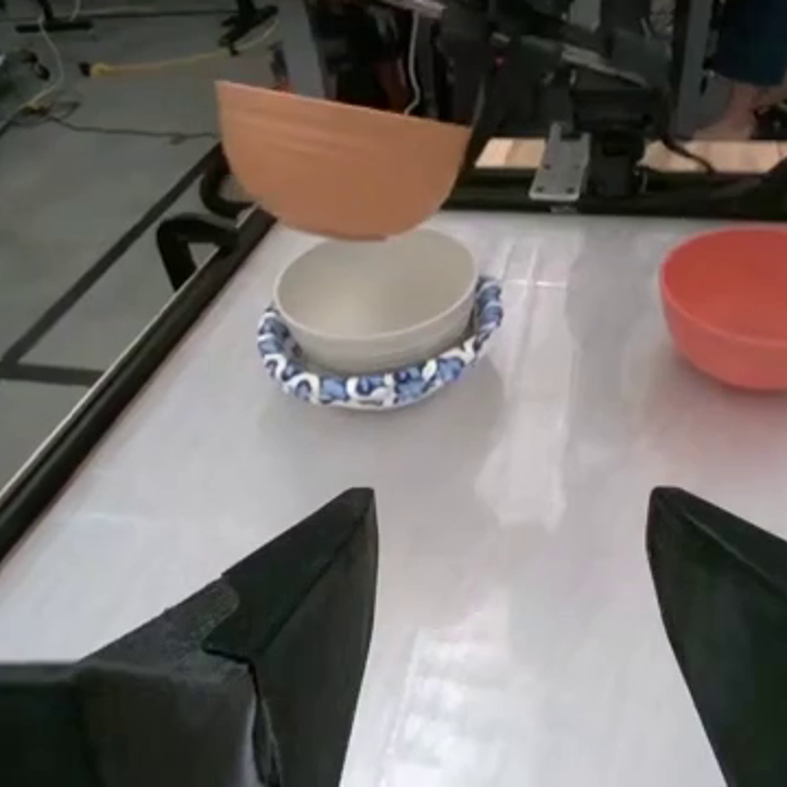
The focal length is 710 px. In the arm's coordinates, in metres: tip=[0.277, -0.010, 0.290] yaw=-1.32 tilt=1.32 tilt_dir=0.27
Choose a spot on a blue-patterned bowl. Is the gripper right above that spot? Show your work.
Blue-patterned bowl: at (388, 390)
Going straight down, the gripper lands: below the picture
Gap right in the picture ≈ -0.068 m
Gap up in the picture ≈ 0.360 m
Picture right, in the arm's axes = (cos(yaw), sin(yaw)) = (cos(-1.32), sin(-1.32)) = (0.248, -0.969)
Picture up, in the arm's axes = (-sin(yaw), cos(yaw)) = (0.969, 0.248)
Move = gap right × picture right + gap up × picture up = -0.068 × (0.248, -0.969) + 0.360 × (0.969, 0.248) = (0.332, 0.155) m
Goal = tip + move = (0.277, -0.010) + (0.332, 0.155) = (0.609, 0.145) m
Distance to move = √(0.332² + 0.155²) = 0.366 m
Lined up (within 0.02 m)? 0.366 ≥ 0.02, so no
